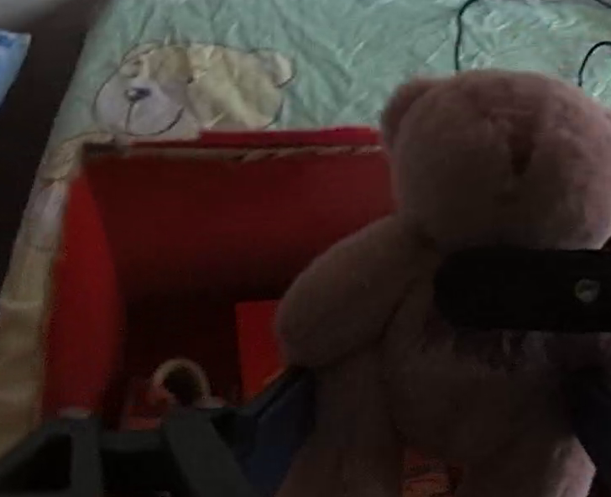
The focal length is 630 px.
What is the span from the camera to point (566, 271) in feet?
0.349

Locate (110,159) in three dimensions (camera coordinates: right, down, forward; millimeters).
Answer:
(-77, -33, 233)

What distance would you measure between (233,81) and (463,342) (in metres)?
0.378

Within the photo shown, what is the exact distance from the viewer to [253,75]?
1.538 feet

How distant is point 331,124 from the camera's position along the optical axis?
44.1cm

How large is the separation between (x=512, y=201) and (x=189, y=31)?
0.439 m

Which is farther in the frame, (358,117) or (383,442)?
(358,117)

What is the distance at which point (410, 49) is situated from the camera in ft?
1.663

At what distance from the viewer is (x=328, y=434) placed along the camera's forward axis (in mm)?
131

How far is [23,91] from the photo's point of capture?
2.096 ft

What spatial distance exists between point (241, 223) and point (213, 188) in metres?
0.024

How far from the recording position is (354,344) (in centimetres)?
13.2

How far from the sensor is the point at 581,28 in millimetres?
558

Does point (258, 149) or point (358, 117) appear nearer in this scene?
point (258, 149)

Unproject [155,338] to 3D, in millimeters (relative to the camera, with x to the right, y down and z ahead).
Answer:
(-75, 44, 303)

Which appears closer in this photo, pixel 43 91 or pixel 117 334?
pixel 117 334

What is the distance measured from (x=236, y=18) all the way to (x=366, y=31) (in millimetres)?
115

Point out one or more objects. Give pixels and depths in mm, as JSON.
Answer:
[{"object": "open red cardboard box", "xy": [102, 255], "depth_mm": 259}, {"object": "flat red packet", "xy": [262, 354], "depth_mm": 279}]
